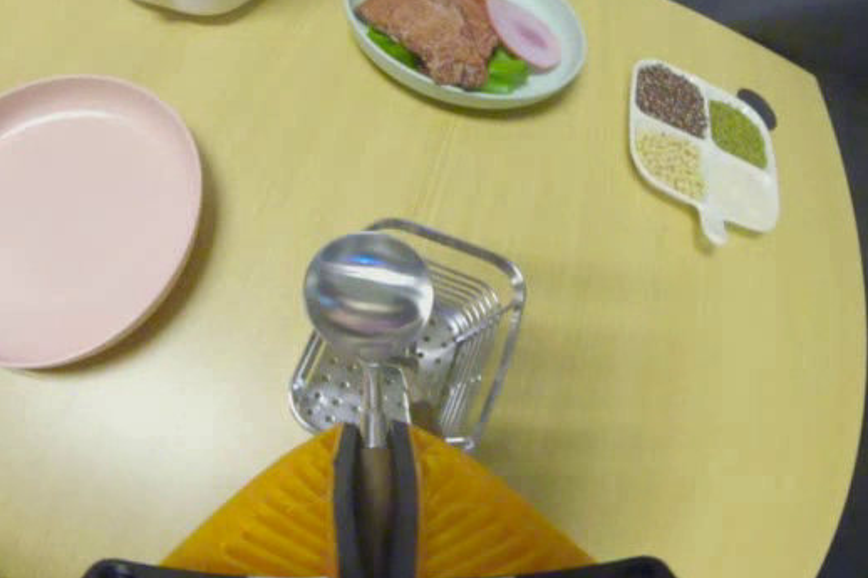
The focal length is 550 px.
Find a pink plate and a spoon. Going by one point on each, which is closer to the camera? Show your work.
Pink plate: pixel (57, 188), depth ≈ 31.4 cm
Spoon: pixel (369, 280), depth ≈ 16.1 cm
Compare the depths: 16.1 < 31.4
Closer to the camera: spoon
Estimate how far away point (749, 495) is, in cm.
28.0
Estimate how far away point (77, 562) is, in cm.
21.5
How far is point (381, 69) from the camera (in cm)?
41.0
